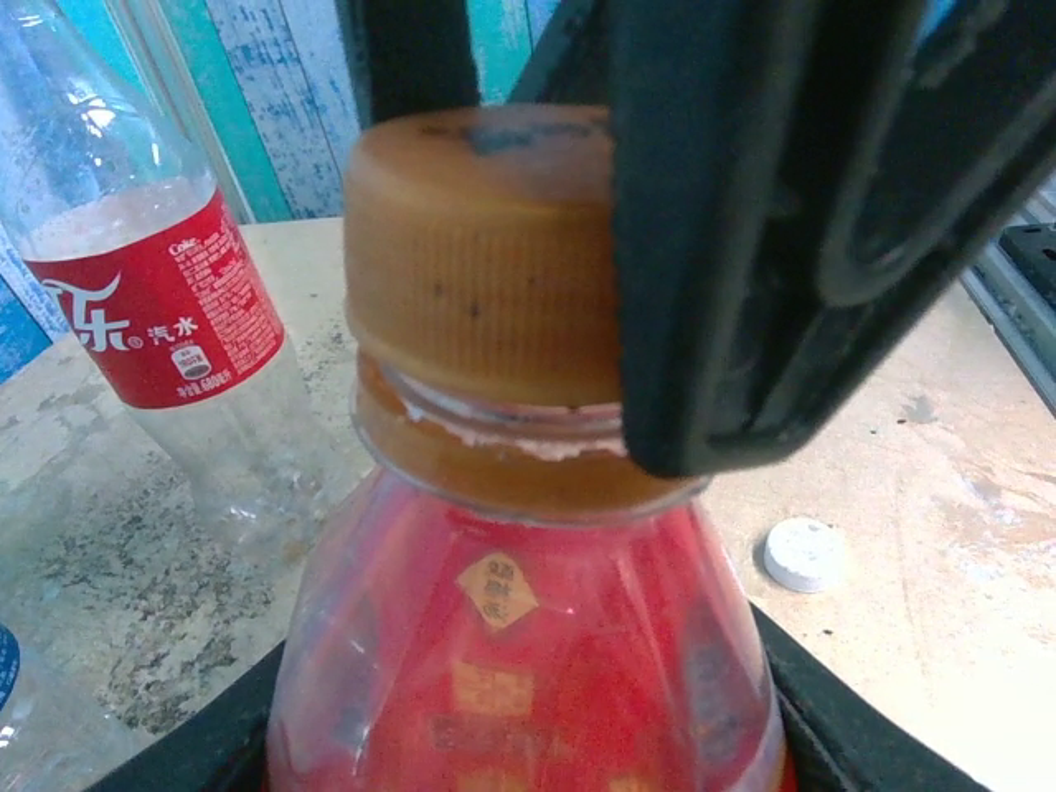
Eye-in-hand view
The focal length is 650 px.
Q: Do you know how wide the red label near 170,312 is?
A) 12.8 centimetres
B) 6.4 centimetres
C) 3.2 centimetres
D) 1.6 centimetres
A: B
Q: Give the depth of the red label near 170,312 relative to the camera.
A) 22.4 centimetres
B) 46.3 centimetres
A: A
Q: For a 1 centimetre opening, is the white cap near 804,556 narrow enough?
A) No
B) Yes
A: A
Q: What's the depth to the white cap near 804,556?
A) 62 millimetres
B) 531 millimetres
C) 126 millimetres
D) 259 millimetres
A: D
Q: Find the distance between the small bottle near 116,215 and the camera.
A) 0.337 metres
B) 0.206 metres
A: B
